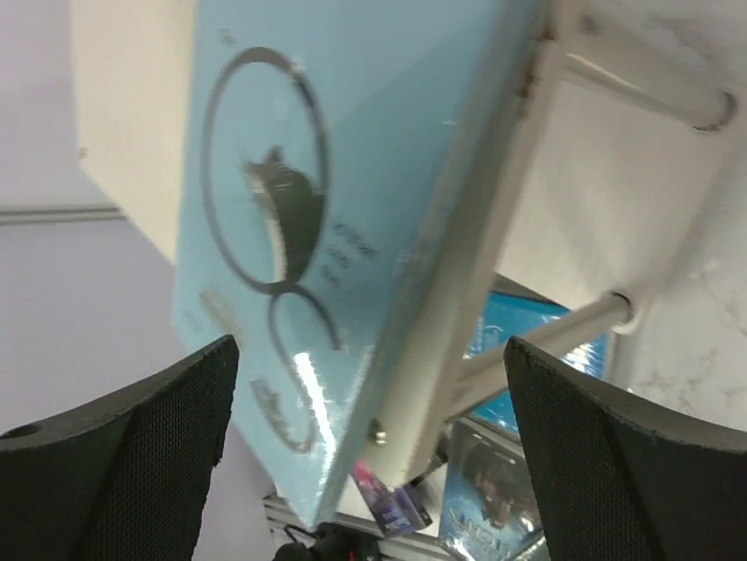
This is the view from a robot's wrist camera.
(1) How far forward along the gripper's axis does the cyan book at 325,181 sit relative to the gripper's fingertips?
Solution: 1.9 inches
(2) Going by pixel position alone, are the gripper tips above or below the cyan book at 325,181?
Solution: below
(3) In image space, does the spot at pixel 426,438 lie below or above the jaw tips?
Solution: below
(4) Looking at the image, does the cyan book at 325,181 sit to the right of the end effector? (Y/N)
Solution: N
